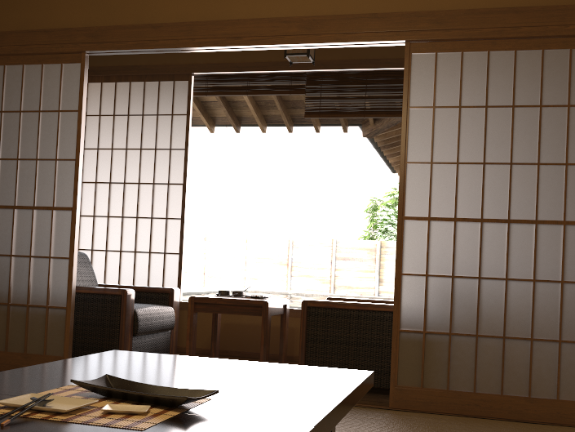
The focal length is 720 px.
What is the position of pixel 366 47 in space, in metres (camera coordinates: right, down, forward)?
(0.61, -1.29, 5.65)

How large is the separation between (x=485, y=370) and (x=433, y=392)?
324 cm

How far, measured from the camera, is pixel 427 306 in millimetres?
6416

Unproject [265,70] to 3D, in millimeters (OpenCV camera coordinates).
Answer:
(-176, -1155, 5833)

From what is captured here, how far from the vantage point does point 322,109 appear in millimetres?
5769

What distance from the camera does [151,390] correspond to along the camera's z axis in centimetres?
176

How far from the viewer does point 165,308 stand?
5093 mm

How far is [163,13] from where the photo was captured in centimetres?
425

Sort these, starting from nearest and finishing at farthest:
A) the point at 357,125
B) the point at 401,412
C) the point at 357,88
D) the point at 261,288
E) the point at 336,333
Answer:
the point at 401,412 → the point at 336,333 → the point at 357,88 → the point at 357,125 → the point at 261,288

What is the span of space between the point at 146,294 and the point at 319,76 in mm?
2178

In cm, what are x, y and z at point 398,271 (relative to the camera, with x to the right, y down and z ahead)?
(58, 29, 380)

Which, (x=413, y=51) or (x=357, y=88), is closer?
(x=413, y=51)

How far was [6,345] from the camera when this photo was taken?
4341 mm

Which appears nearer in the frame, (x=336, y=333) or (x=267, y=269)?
(x=336, y=333)

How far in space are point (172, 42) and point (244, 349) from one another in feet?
8.37

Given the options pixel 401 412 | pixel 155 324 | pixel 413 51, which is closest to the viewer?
pixel 401 412

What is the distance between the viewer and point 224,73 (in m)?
5.97

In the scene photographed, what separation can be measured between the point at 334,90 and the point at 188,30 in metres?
1.84

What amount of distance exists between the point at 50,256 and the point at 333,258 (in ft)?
25.4

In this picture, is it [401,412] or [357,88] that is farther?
[357,88]

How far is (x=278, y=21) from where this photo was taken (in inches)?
159

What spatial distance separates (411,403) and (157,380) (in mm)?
2014

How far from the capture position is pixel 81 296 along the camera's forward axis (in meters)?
4.61
